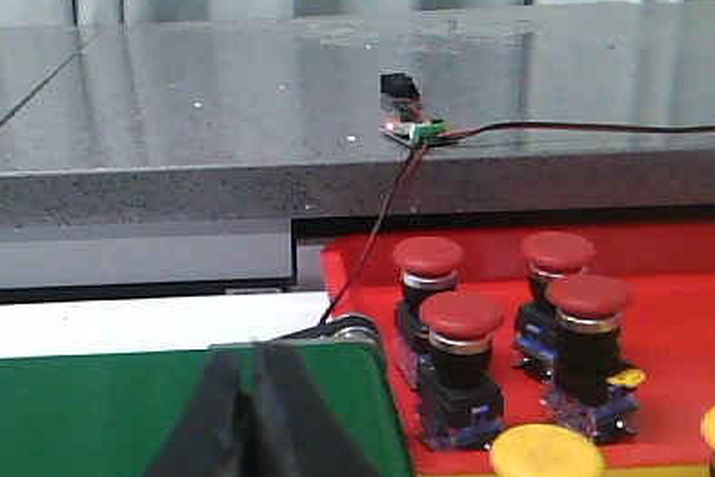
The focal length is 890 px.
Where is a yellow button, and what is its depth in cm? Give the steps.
Position in the image: (548, 463)
Opposite edges: (492, 462), (603, 462)
Apparent size = 603 - 492 = 111 px
True size ~ 3.7 cm
Depth = focal length * true size / apparent size = 890 * 3.7 / 111 = 29.7 cm
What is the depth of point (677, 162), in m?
0.568
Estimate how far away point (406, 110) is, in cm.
61.3
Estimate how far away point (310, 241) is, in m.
0.610
